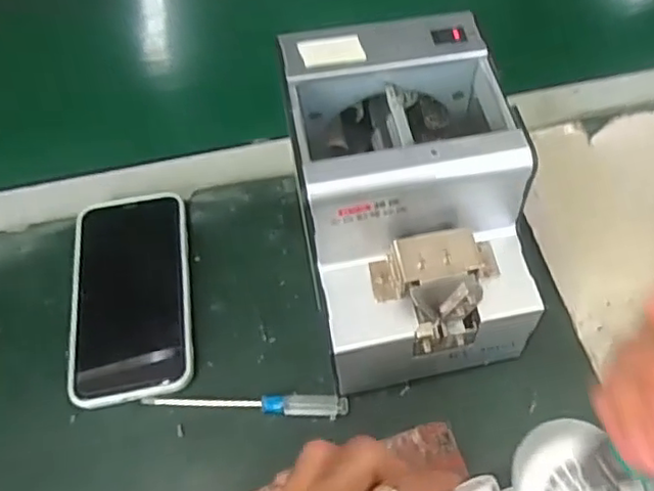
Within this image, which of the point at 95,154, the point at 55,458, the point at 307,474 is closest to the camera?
the point at 307,474

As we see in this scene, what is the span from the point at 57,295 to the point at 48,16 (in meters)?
0.579

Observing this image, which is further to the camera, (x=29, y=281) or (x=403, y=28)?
(x=29, y=281)

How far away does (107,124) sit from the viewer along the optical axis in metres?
0.958

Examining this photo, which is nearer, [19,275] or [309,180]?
[309,180]

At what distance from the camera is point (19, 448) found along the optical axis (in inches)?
16.51

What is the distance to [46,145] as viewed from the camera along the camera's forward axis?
87.3cm

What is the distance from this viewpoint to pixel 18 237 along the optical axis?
48.7 cm

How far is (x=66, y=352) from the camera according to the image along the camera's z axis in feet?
1.458

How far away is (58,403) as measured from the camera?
42.8 centimetres

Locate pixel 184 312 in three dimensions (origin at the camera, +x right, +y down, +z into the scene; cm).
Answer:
(-9.2, 4.3, 45.1)

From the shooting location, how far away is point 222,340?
449mm

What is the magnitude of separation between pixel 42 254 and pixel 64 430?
0.407ft

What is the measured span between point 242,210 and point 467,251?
0.199 meters

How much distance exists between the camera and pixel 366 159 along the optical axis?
33.1 cm

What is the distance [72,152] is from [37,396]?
1.770ft

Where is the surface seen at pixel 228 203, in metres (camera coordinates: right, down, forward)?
(-0.071, -0.033, 0.497)

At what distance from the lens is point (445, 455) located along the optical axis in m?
0.361

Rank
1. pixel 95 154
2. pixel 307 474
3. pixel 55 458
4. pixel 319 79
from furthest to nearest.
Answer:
pixel 95 154 > pixel 55 458 > pixel 319 79 > pixel 307 474

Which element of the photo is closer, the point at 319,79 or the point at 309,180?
the point at 309,180

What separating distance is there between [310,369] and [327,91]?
179mm

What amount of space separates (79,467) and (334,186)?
23.1 centimetres

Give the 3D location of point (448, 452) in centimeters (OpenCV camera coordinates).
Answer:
(6.8, 11.4, 36.2)
